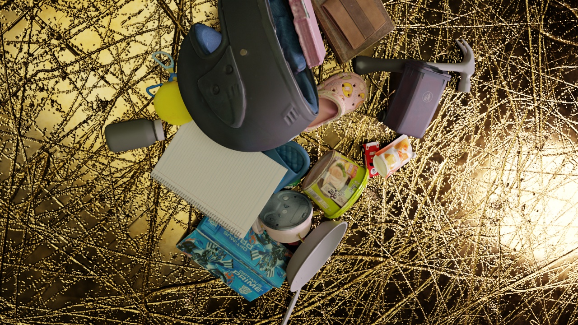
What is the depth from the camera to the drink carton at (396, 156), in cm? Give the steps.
Edge pixels: (375, 169), (410, 145)
True size across the view: about 10.4 cm
Size in the image = sqrt((410 - 375)^2 + (169 - 145)^2) = 42 px
Focal length: about 410 px
Distance = focal length * true size / size in the image = 410 * 10.4 / 42 = 101.5 cm
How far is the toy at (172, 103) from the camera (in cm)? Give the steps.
Edge pixels: (163, 83), (180, 125)
True size across the view: about 9.4 cm
Size in the image = sqrt((180 - 163)^2 + (125 - 83)^2) = 45 px
Distance = focal length * true size / size in the image = 410 * 9.4 / 45 = 85.6 cm
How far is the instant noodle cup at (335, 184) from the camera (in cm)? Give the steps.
Edge pixels: (365, 167), (324, 215)
True size across the view: about 14.3 cm
Size in the image = sqrt((365 - 324)^2 + (215 - 167)^2) = 63 px
Distance = focal length * true size / size in the image = 410 * 14.3 / 63 = 93.1 cm
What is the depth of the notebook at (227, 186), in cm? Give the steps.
Edge pixels: (170, 141), (265, 203)
True size across the view: about 24.1 cm
Size in the image = sqrt((265 - 170)^2 + (203 - 141)^2) = 113 px
Distance = focal length * true size / size in the image = 410 * 24.1 / 113 = 87.4 cm
